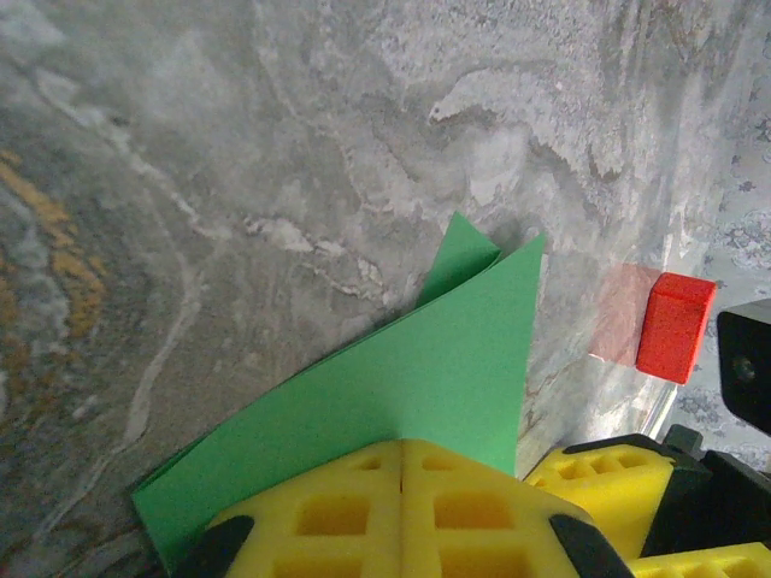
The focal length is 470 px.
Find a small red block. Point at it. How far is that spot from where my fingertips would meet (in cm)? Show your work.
Where the fingertips would meet: at (398, 467), depth: about 9.3 cm
Small red block: at (681, 300), depth: about 27.3 cm
Ahead = object depth - fingertip depth = 27.3 - 9.3 = 18.0 cm
Right of the fingertips: about 16.7 cm
Down from the fingertips: about -2.9 cm
Distance = sqrt(ahead^2 + right^2 + down^2) = sqrt(18.0^2 + 16.7^2 + (-2.9)^2) = 24.7 cm
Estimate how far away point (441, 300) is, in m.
0.091
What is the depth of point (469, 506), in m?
0.071
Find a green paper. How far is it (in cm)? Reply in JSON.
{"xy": [437, 378], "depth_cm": 9.8}
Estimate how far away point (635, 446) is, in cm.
18.7
